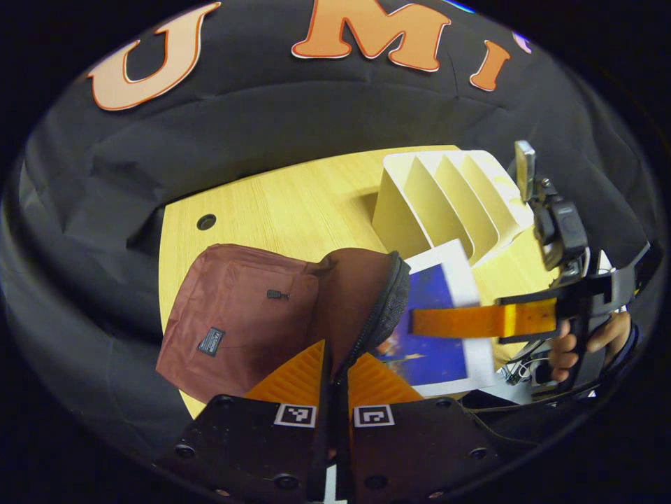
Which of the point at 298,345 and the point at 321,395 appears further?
the point at 298,345

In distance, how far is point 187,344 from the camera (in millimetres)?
258

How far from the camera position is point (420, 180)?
410 millimetres

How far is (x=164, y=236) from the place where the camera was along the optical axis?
494 millimetres

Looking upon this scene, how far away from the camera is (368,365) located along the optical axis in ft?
0.351

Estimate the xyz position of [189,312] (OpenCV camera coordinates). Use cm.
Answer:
(-23.4, 10.9, 29.1)

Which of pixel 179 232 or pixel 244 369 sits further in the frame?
pixel 179 232

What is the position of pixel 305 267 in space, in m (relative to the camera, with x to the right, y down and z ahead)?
(-0.049, 0.028, 0.367)

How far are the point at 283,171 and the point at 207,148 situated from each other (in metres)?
0.265

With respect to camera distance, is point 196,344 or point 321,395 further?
point 196,344

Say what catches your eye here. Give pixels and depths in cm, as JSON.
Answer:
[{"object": "schoolbag", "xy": [247, 315], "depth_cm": 31.2}]

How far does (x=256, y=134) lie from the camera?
0.455 m

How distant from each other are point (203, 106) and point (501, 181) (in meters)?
0.701

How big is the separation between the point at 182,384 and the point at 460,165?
759 millimetres

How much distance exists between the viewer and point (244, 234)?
0.510 m

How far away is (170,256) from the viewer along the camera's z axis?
46.1 cm

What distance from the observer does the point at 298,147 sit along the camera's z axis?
0.563 metres

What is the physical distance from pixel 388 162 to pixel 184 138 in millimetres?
467
